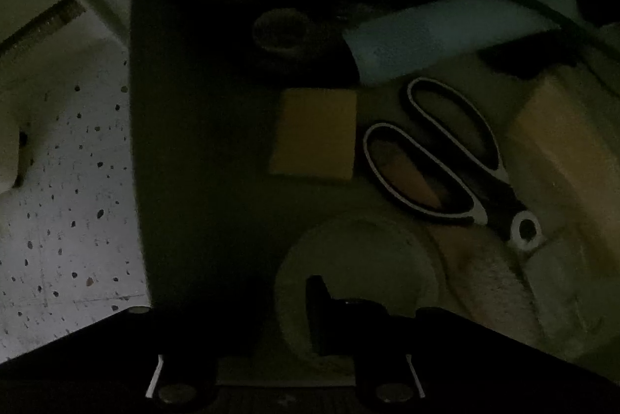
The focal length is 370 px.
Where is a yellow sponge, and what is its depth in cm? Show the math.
Location: (315, 133)
Endpoints: (310, 177), (317, 89)
Size in pixels = √((317 − 310)² + (177 − 89)²) = 88 px
Actual size ≈ 4.9 cm
Distance = focal length × actual size ÷ size in pixels = 370 × 4.9 ÷ 88 = 20.6 cm
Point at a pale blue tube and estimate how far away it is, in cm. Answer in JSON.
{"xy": [441, 39], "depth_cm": 18.4}
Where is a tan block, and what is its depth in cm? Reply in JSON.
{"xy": [579, 170], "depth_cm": 17.1}
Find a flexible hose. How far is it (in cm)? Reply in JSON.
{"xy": [16, 42], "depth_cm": 34.9}
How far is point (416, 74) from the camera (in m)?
0.208
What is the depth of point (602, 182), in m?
0.166
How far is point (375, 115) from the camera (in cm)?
20.5
